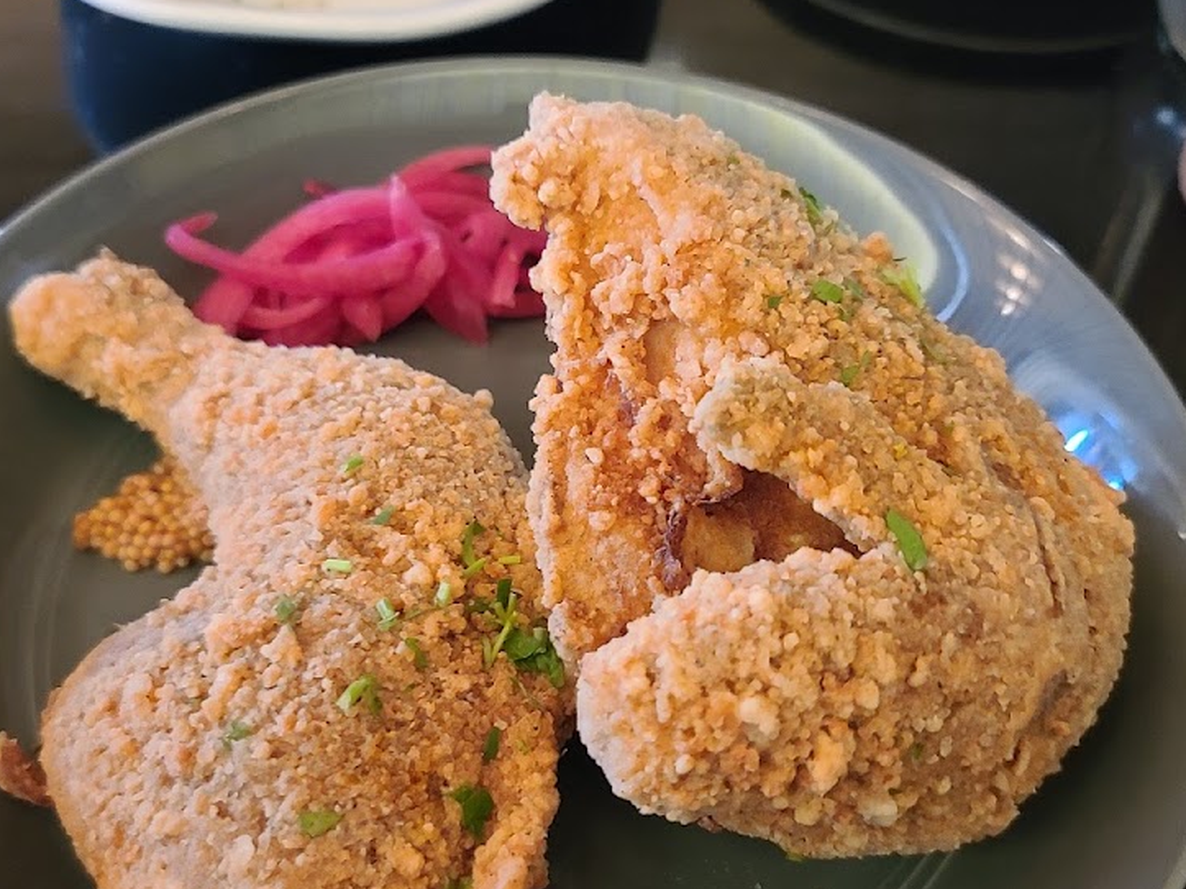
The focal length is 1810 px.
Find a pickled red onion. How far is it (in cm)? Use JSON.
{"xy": [369, 259], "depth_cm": 45.1}
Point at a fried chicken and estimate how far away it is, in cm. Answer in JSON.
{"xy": [301, 681], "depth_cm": 35.7}
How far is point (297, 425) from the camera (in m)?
0.405
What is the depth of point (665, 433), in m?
0.349
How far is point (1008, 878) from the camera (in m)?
0.356
